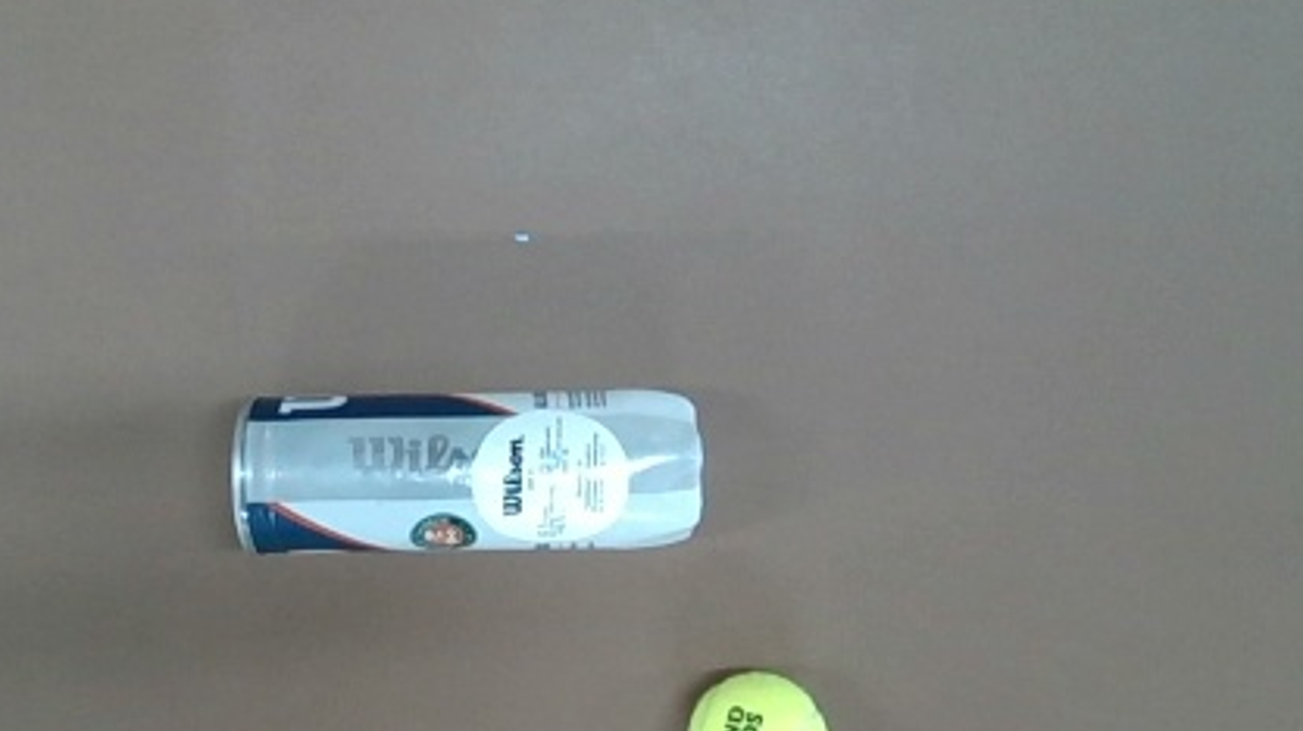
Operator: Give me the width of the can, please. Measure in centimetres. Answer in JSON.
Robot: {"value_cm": 6.8}
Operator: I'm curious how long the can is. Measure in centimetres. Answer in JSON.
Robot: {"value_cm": 21.1}
